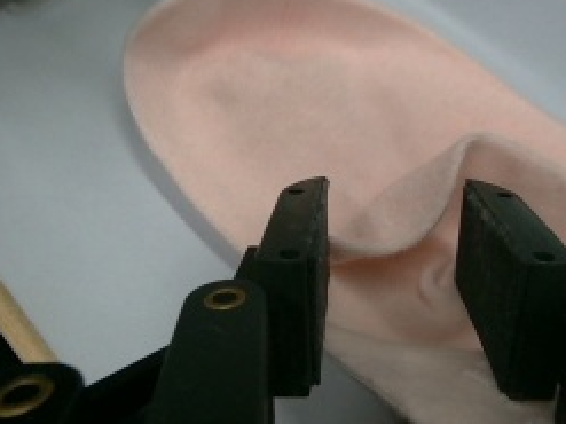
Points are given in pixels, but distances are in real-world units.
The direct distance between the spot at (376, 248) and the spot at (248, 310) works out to 39 mm.
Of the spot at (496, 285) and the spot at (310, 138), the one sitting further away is the spot at (310, 138).
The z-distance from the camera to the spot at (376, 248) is 97 mm.
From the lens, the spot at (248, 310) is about 66 mm away.
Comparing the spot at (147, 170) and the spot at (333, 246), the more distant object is the spot at (147, 170).
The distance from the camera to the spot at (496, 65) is 133 mm.
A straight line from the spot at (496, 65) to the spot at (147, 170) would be 102 mm long.
